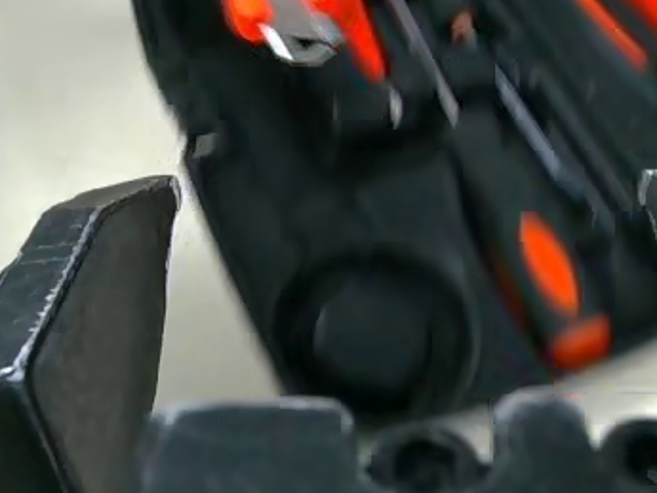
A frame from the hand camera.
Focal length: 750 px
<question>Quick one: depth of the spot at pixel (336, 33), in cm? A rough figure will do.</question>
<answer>Approx. 23cm</answer>
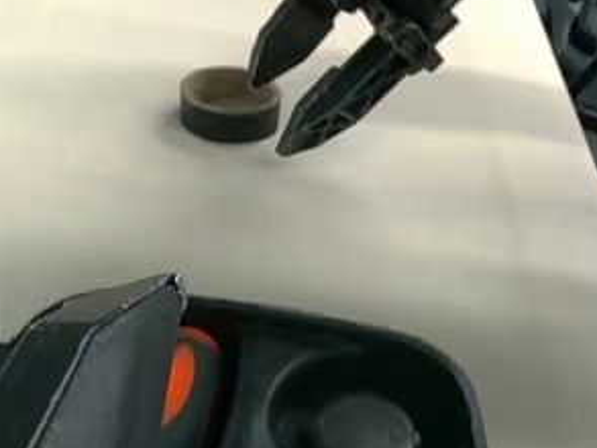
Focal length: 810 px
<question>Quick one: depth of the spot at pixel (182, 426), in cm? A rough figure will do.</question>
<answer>Approx. 23cm</answer>
